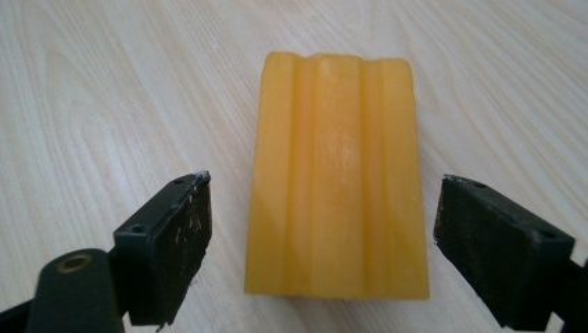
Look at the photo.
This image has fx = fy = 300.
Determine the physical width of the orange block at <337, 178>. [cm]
Around 7 cm
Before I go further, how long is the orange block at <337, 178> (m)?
Around 0.10 m
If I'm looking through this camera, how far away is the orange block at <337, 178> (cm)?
Around 13 cm
